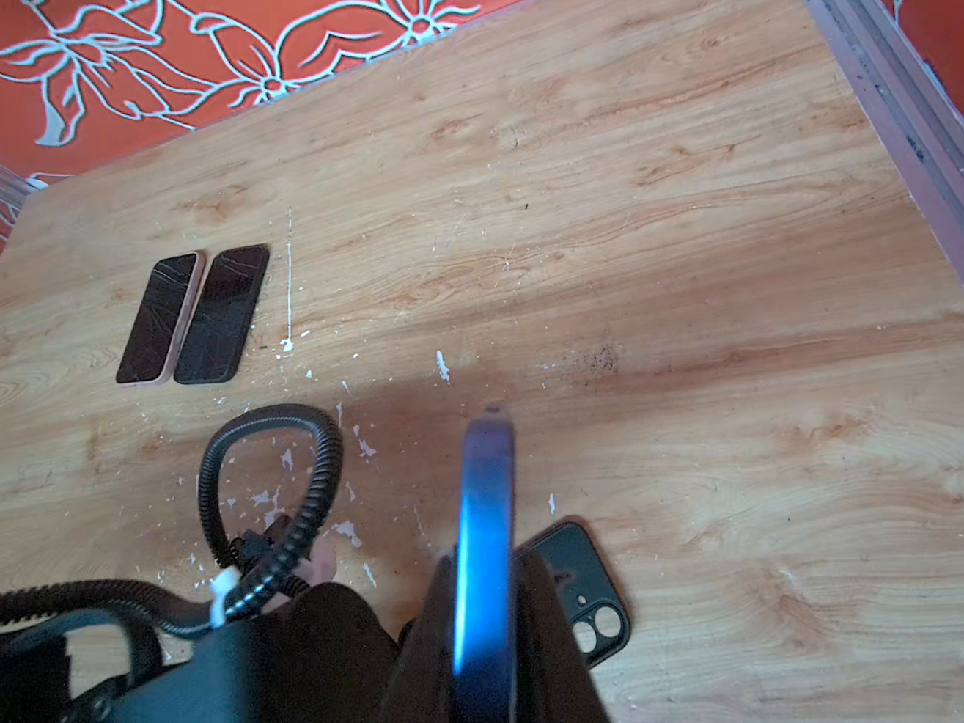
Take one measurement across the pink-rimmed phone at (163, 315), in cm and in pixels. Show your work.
True size ≈ 14.9 cm
Edges: (140, 385), (184, 254)
Apparent size = √((184 − 140)² + (385 − 254)²) = 138 px
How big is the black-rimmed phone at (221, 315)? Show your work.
True size ≈ 14.9 cm
Edges: (201, 384), (243, 247)
Apparent size = √((243 − 201)² + (384 − 247)²) = 143 px
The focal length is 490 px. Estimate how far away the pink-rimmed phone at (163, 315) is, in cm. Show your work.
Distance = focal length × true size / apparent size = 490 × 14.9 / 138 = 52.9 cm
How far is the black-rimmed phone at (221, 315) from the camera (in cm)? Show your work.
Distance = focal length × true size / apparent size = 490 × 14.9 / 143 = 51.1 cm
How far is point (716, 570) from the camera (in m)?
0.30
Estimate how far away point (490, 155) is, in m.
0.51
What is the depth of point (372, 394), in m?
0.44
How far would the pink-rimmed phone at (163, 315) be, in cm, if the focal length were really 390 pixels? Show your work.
Distance = focal length × true size / apparent size = 390 × 14.9 / 138 = 42.1 cm
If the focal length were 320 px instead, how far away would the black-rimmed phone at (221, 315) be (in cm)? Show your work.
Distance = focal length × true size / apparent size = 320 × 14.9 / 143 = 33.3 cm
